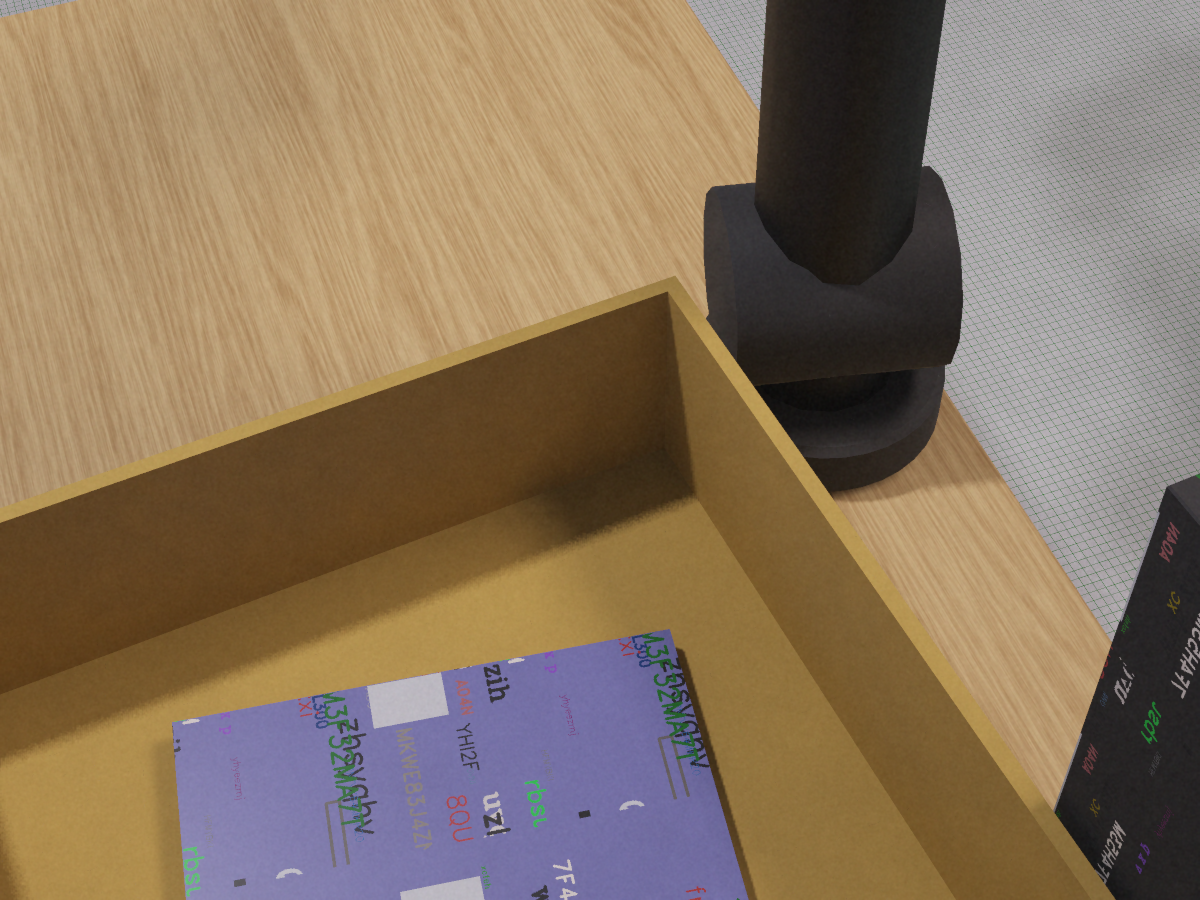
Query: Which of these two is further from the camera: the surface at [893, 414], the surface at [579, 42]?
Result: The surface at [579, 42] is more distant.
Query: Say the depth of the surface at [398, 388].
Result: 86.2 cm, roughly.
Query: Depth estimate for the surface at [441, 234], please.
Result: 109.8 cm or so.
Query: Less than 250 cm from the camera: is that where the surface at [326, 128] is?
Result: yes
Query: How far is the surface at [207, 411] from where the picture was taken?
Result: Maybe 101.1 cm.
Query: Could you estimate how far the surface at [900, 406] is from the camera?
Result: The depth is 96.0 cm.
